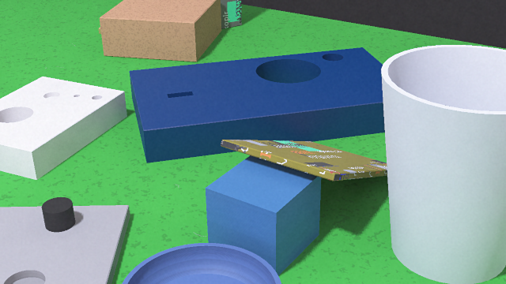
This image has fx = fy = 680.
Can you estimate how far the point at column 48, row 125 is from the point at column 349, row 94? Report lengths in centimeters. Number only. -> 21
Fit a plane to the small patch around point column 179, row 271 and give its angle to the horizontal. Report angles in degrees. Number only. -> 45
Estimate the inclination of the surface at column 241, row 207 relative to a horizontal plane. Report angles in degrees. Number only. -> 90
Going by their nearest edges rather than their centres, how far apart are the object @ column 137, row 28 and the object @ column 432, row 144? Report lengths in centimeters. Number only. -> 29
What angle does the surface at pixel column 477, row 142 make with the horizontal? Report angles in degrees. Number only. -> 83
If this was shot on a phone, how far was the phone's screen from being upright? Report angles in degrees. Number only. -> 28
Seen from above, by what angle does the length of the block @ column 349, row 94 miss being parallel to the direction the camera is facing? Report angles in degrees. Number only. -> 76
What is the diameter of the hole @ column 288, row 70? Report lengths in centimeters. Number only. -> 5
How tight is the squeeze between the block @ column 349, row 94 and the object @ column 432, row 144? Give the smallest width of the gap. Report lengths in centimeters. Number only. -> 10
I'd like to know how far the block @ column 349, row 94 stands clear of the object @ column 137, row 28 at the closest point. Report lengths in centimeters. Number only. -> 7
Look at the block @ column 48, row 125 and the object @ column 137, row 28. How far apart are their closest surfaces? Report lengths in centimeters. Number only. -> 10
